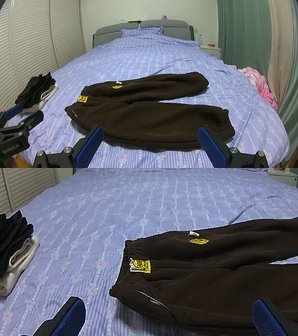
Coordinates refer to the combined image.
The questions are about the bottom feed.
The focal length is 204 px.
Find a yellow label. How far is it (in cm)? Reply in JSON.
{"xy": [140, 266], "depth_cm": 37.3}
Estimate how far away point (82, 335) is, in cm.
29.5
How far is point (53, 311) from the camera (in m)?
0.34
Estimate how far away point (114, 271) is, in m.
0.43
